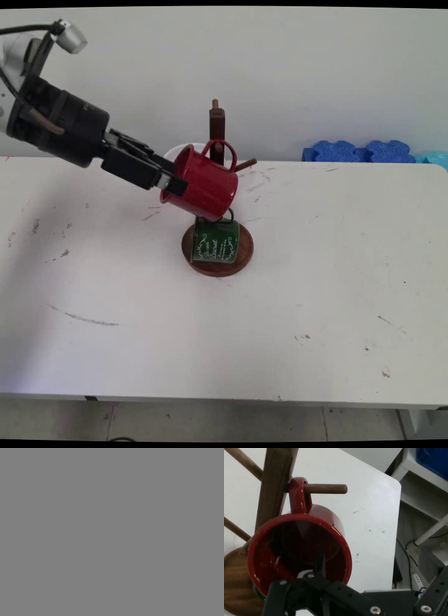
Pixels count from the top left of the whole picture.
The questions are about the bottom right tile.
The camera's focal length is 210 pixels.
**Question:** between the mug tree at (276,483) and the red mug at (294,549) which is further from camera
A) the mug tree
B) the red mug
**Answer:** B) the red mug

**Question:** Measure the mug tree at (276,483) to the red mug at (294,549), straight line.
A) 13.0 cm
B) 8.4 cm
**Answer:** B) 8.4 cm

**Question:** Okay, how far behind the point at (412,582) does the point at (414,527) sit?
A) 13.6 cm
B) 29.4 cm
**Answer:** B) 29.4 cm

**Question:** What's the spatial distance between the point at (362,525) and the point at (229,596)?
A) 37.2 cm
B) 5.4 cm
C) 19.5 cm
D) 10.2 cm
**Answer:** A) 37.2 cm

